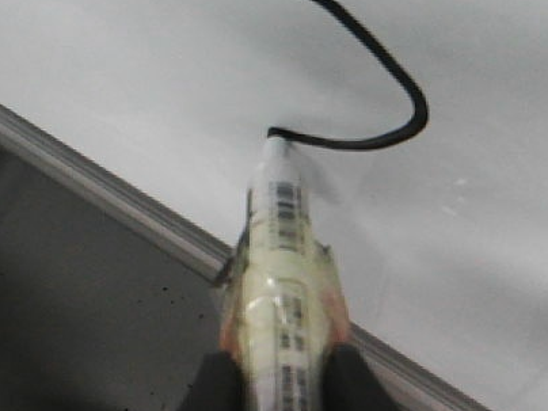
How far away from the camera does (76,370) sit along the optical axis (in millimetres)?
1099

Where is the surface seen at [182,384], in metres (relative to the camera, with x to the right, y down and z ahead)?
(-0.147, 0.287, 1.065)

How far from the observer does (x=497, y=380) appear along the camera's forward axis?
0.188 m

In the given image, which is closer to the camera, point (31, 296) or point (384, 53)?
point (384, 53)

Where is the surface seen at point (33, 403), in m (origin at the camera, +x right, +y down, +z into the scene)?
(-0.394, 0.325, 1.097)

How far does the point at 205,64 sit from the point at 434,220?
70 mm

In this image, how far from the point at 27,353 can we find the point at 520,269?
3.589 feet

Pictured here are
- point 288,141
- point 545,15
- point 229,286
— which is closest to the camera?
point 545,15

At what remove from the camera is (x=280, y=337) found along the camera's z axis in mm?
112

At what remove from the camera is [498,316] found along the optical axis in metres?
0.171

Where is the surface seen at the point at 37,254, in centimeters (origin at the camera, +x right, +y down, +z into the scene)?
(-40.6, 8.4, 115.0)

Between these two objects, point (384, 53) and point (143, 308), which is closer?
point (384, 53)

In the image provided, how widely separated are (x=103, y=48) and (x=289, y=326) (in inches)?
4.37

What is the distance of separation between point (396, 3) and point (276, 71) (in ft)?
0.123

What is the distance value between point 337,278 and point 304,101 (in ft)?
0.153

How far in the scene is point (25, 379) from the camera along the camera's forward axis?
1108mm

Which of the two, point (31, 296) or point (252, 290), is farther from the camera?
point (31, 296)

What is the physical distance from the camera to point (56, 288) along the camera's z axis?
1133mm

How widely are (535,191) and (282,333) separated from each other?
0.066m

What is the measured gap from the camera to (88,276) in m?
1.129

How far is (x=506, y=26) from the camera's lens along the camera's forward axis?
12.3 centimetres

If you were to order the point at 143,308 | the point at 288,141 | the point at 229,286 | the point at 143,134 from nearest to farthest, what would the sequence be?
the point at 229,286 → the point at 288,141 → the point at 143,134 → the point at 143,308

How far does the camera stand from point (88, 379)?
3.585 ft
